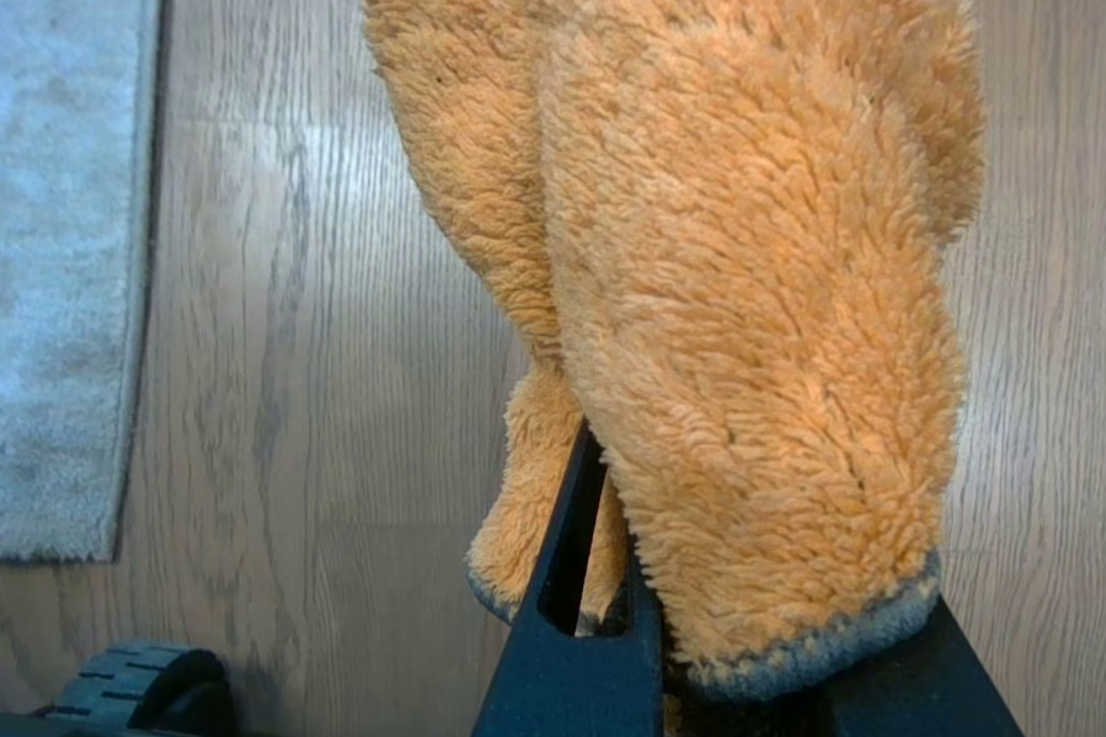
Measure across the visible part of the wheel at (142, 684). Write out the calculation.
True size ≈ 9.8 cm
Edges: (76, 677), (229, 695)
Size in the image = √((229 − 76)² + (695 − 677)²) = 154 px
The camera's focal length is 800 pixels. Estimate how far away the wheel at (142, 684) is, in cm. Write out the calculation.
Distance from the camera = focal length × true size / size in the image = 800 × 9.8 / 154 = 50.9 cm
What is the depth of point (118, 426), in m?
0.59
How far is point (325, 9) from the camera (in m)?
0.61
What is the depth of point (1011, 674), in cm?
58.2
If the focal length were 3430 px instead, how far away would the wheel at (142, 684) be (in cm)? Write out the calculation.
Distance from the camera = focal length × true size / size in the image = 3430 × 9.8 / 154 = 218.3 cm
